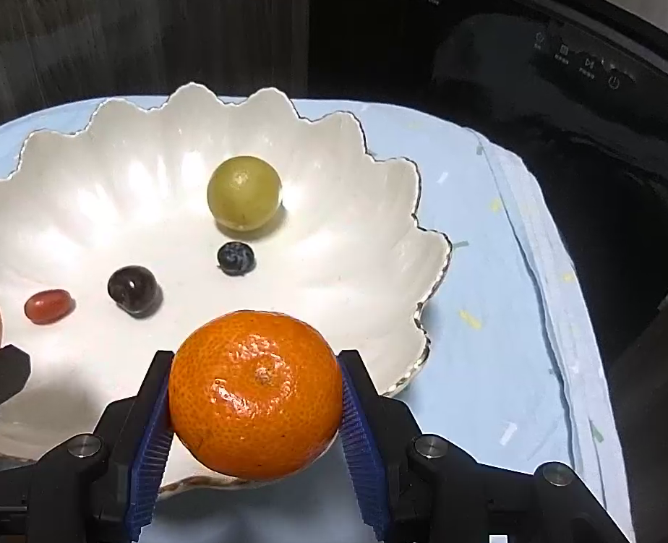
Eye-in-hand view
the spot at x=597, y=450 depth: 0.205 metres
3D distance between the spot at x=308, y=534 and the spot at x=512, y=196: 0.281 metres
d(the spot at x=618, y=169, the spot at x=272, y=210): 0.321 metres
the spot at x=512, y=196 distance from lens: 0.334 metres
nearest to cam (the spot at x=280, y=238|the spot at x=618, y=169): The spot at x=280, y=238
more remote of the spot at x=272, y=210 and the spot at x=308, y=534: The spot at x=272, y=210
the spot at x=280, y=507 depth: 0.185 metres
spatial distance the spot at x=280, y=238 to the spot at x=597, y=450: 0.239 metres
